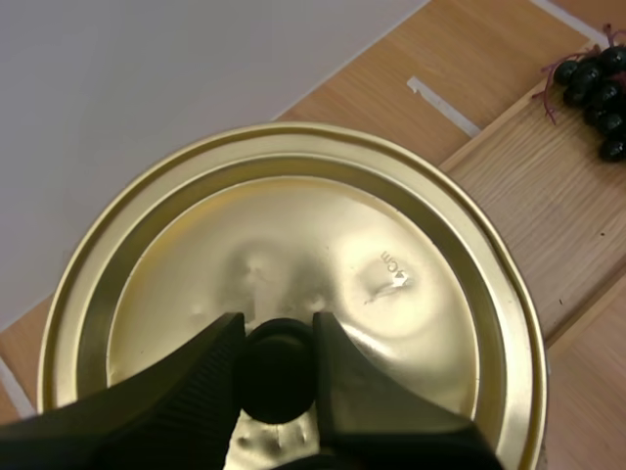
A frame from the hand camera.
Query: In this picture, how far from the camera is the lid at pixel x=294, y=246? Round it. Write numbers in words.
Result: Fourteen centimetres
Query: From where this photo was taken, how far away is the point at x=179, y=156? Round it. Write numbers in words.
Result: Fourteen centimetres
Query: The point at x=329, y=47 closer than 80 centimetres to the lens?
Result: Yes
